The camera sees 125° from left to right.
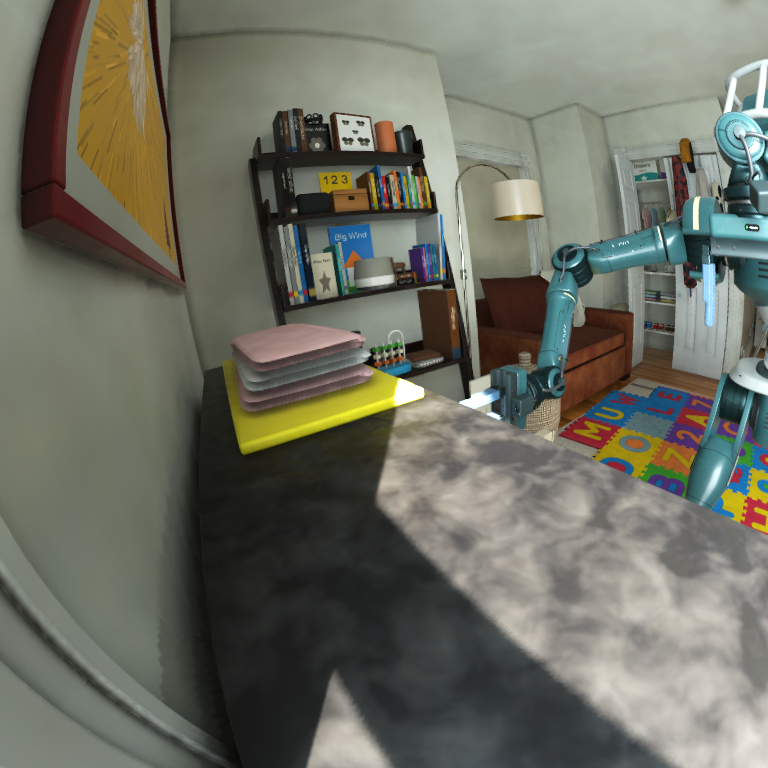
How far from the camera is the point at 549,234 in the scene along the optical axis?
313.5cm

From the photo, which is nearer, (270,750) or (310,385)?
(270,750)

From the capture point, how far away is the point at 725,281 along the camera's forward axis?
1963 millimetres

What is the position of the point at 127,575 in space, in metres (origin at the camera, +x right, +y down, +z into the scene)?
(-0.191, 0.143, 0.186)

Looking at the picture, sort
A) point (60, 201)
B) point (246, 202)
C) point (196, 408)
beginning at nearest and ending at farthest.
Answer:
point (60, 201) → point (196, 408) → point (246, 202)

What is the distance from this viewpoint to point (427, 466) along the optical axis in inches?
14.80

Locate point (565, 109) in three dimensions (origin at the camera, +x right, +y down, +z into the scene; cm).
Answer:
(175.1, -264.8, 234.0)

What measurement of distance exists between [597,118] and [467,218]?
2004mm

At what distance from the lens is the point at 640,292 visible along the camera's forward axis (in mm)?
2767

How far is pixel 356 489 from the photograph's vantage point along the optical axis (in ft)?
1.16

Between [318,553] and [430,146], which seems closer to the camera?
[318,553]

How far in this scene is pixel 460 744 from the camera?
107 millimetres

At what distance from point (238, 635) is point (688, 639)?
297mm

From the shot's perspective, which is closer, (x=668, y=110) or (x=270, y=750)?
(x=270, y=750)

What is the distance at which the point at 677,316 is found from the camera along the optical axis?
2.52 m

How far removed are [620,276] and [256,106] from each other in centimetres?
349.8

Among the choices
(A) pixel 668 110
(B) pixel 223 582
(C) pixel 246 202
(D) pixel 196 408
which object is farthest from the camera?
(A) pixel 668 110

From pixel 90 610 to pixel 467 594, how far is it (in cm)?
24.0

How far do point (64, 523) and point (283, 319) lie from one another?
4.377 feet

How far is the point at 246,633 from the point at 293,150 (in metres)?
1.68

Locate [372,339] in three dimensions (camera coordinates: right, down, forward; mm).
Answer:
(-63, -243, 1910)

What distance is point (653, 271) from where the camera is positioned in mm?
2936

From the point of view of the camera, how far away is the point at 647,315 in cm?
339.5
